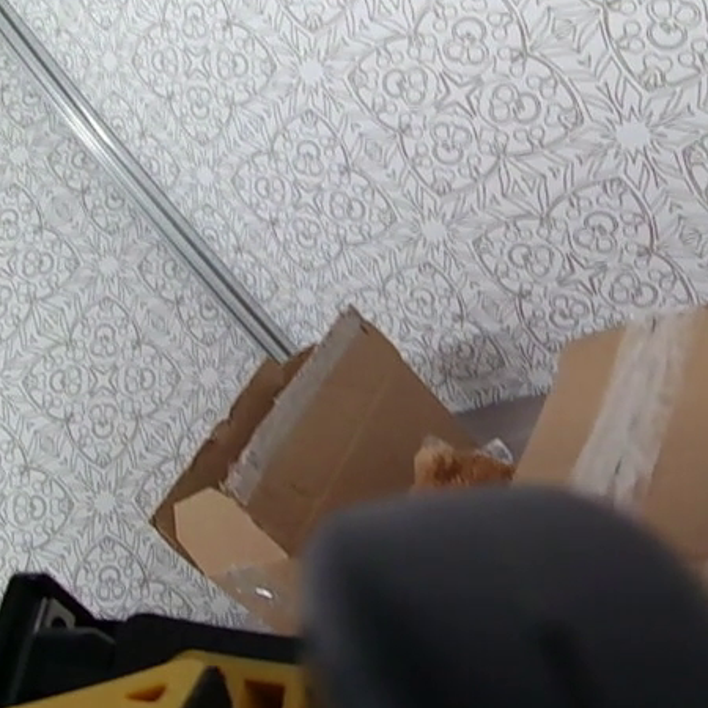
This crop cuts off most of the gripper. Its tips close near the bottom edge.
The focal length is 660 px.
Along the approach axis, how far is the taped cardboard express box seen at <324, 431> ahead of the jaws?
36.4 cm
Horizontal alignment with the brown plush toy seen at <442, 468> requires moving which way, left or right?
right
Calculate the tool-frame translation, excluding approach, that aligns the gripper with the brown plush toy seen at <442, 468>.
1.9 cm right / 16.8 cm down
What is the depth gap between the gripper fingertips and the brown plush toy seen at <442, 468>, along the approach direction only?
29.0 cm
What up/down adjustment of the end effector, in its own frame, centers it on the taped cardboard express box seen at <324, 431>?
18.8 cm down
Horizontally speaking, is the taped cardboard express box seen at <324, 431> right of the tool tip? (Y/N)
N
